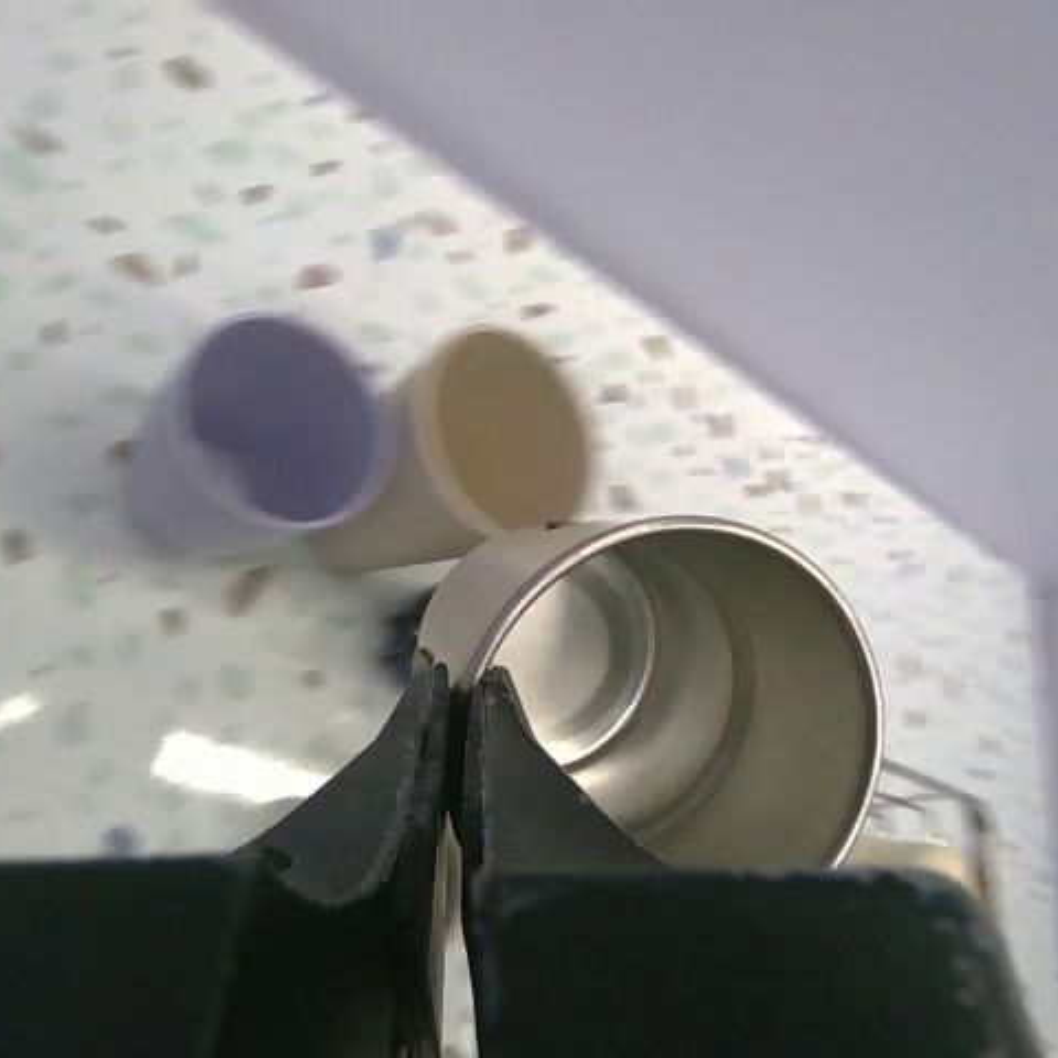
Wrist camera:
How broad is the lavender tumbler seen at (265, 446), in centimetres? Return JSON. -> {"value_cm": 9.1}
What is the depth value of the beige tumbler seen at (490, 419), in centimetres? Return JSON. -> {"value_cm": 37.3}
